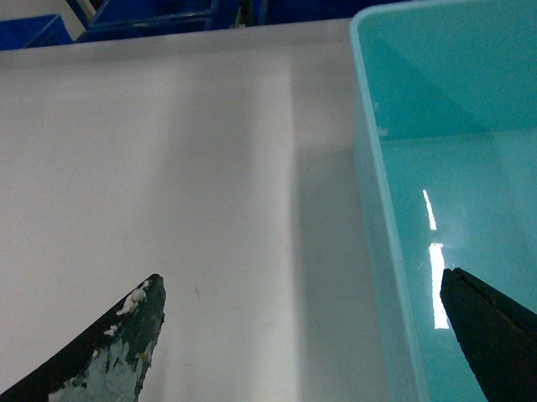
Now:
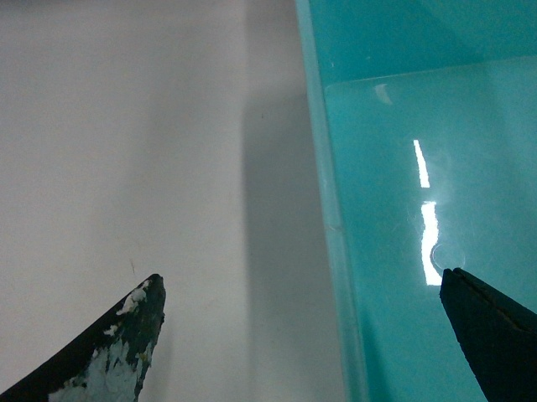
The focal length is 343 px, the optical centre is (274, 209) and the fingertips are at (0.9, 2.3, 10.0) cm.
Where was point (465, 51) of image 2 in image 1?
[472, 123]
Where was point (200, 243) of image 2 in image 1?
[256, 273]
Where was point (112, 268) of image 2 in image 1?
[179, 293]
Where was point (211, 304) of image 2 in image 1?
[267, 327]
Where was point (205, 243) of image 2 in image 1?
[260, 274]
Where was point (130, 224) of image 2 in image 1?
[194, 255]
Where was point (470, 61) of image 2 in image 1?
[477, 131]
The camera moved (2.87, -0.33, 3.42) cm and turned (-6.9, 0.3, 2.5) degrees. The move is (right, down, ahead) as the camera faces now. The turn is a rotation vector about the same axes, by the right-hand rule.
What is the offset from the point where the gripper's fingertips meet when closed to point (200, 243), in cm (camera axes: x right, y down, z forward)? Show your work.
In image 1: (256, 273)
Lens distortion: small
With the camera's turn undone = (256, 273) rotated by (6.9, -0.3, -2.5) degrees = (256, 232)
Shift in x = 256 - 200 = 56 px
Pixels from centre = 256 - 274 = -18 px
Depth = (focal length * move right - pixels from centre * move ahead) / shift = (343 * 2.87 - (-18) * 3.42) / 56 = (984.41 - (-61.56)) / 56 = 1045.97 / 56 = 18.7 cm
Right of the camera = (x - centre x) * depth / focal length = (200 - 274) * 18.7 / 343 = -4.0 cm
Down from the camera = (y - centre y) * depth / focal length = (243 - 209) * 18.7 / 343 = 1.9 cm
From the fingertips = (right, down, depth) - fingertips = (-4.0, 1.9, 18.7) - (0.9, 2.3, 10.0) = (-4.9, -0.4, 8.7) cm
If I closed now, would that point be between the fingertips? no
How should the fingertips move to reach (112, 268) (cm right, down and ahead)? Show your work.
In image 1: (179, 293)
Lens distortion: small
With the camera's turn undone = (179, 293) rotated by (6.9, -0.3, -2.5) degrees = (182, 254)
Shift in x = 182 - 112 = 70 px
Pixels from centre = 182 - 274 = -92 px
Depth = (focal length * move right - pixels from centre * move ahead) / shift = (343 * 2.87 - (-92) * 3.42) / 70 = (984.41 - (-314.64)) / 70 = 1299.05 / 70 = 18.6 cm
Right of the camera = (x - centre x) * depth / focal length = (112 - 274) * 18.6 / 343 = -8.8 cm
Down from the camera = (y - centre y) * depth / focal length = (268 - 209) * 18.6 / 343 = 3.2 cm
From the fingertips = (right, down, depth) - fingertips = (-8.8, 3.2, 18.6) - (0.9, 2.3, 10.0) = (-9.7, 0.9, 8.6) cm
If I closed now, would that point be between the fingertips? no
